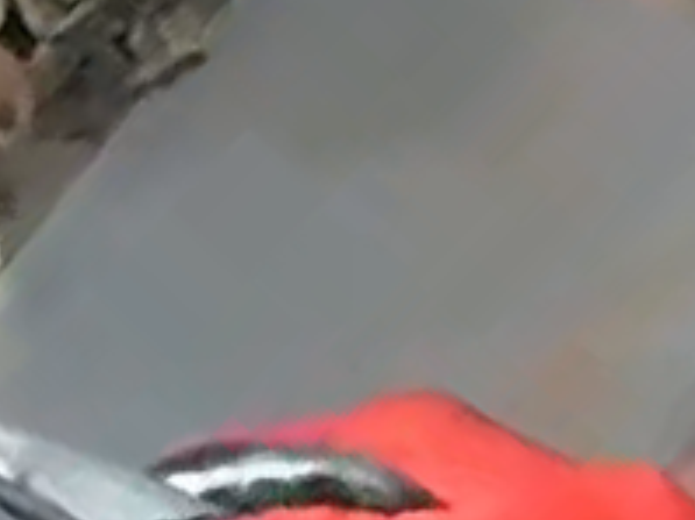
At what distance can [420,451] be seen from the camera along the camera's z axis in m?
0.36

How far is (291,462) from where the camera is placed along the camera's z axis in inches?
14.84

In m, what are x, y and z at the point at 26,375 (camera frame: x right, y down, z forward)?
(-0.121, 0.043, 0.788)

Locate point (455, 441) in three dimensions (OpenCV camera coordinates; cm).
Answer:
(1.9, 3.1, 36.5)

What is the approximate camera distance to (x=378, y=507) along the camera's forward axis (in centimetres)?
35.6

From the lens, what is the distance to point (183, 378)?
30.76 inches

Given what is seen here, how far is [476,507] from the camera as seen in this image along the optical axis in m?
0.35

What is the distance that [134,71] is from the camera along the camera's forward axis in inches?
26.08

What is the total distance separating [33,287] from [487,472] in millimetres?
447

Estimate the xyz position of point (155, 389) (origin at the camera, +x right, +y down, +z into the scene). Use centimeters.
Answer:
(-7.2, 4.8, 78.4)

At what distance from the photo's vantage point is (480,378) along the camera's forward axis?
2.476 feet

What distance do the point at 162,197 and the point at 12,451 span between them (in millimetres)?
385

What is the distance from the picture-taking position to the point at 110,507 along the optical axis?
36.6 cm

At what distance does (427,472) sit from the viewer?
359 millimetres
